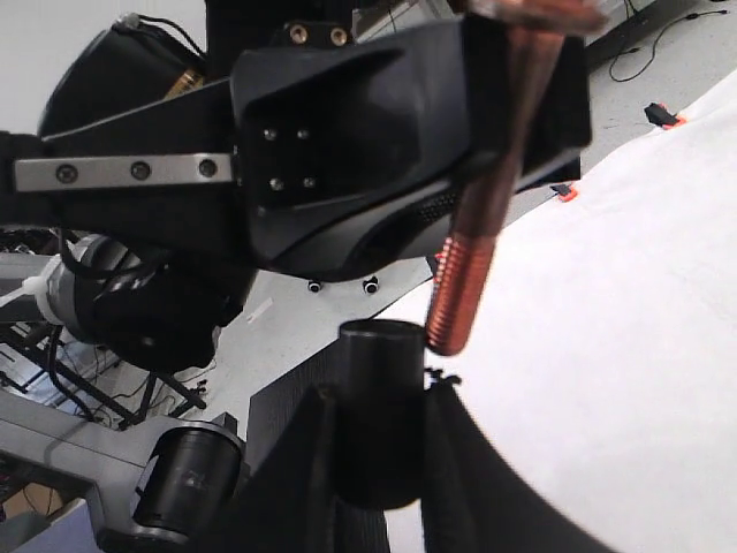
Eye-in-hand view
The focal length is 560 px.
estimated depth of the spot at pixel (197, 432) ... 0.452 m
d(the spot at pixel (204, 522), the black sleeve at (378, 427)) ... 0.373 m
distance camera to the spot at pixel (258, 129) ... 0.135 m
the spot at pixel (426, 433) distance from the spot at pixel (527, 62) ... 0.063 m
